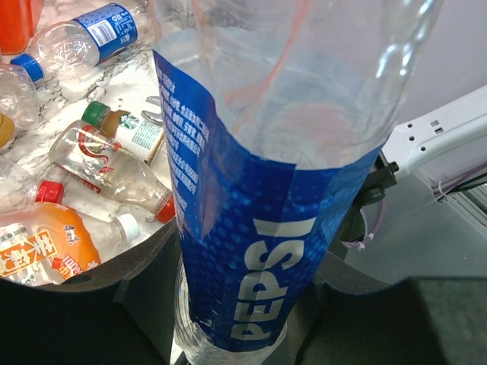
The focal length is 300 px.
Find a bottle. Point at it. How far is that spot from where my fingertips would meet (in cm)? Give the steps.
Where the fingertips would meet: pixel (232, 224), depth: about 14.9 cm
Bottle: pixel (93, 157), depth: about 31.9 cm
Forward = object depth - fingertip depth = 31.9 - 14.9 = 17.0 cm
Right of the fingertips: about -15.7 cm
Down from the fingertips: about -4.9 cm
Straight-line distance = sqrt(forward^2 + right^2 + down^2) = sqrt(17.0^2 + (-15.7)^2 + (-4.9)^2) = 23.7 cm
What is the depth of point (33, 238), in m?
0.249
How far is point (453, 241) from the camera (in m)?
0.640
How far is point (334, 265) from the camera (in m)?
0.087
